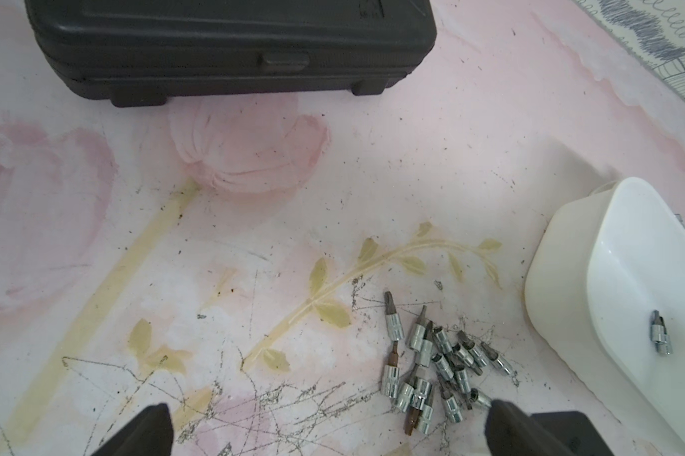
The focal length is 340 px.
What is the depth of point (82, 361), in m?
0.180
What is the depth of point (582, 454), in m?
0.140
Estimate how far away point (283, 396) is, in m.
0.218
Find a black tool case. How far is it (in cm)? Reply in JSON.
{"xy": [157, 19], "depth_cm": 15.7}
